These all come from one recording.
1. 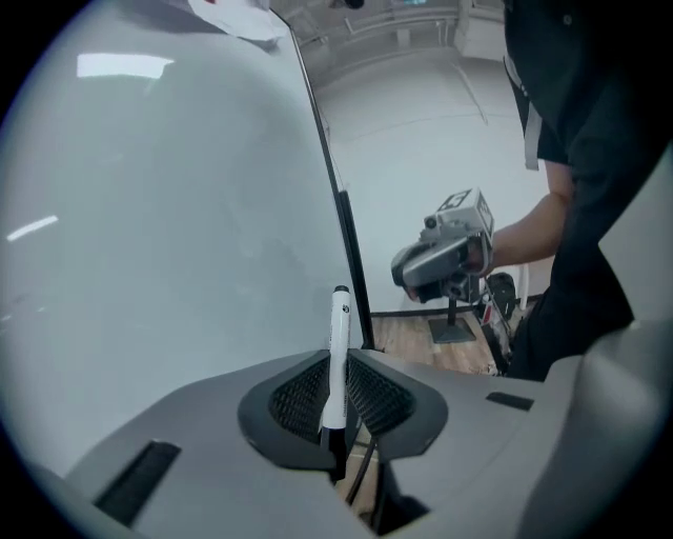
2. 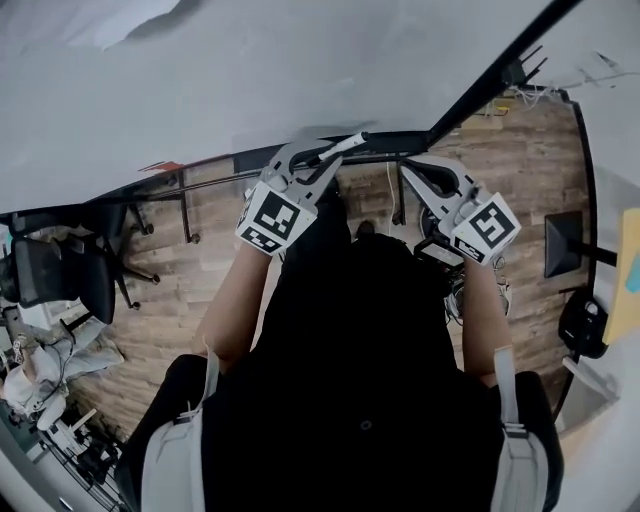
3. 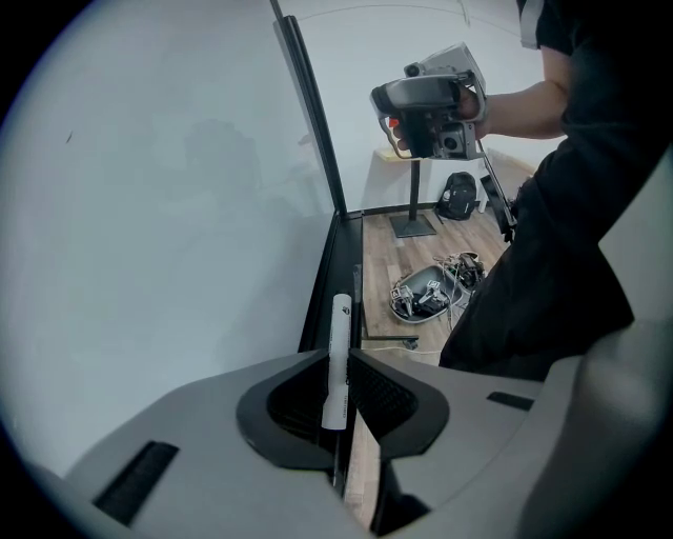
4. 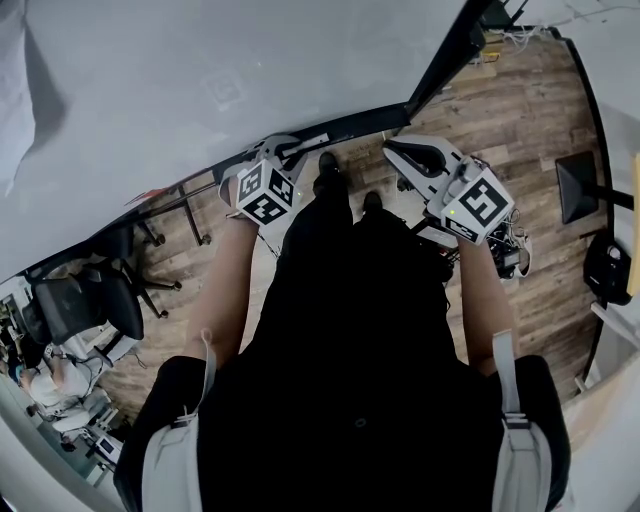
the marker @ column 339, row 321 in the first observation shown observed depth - 0.11 meters
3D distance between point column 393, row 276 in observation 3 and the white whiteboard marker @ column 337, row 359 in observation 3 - 1.16 meters
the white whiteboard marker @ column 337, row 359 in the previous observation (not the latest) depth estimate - 0.11 meters
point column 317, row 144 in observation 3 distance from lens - 0.19 meters
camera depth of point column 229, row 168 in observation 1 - 0.10 meters
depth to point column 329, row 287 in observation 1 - 0.24 meters
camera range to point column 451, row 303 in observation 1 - 1.30 meters
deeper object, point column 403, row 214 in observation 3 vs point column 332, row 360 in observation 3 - point column 403, row 214 in observation 3
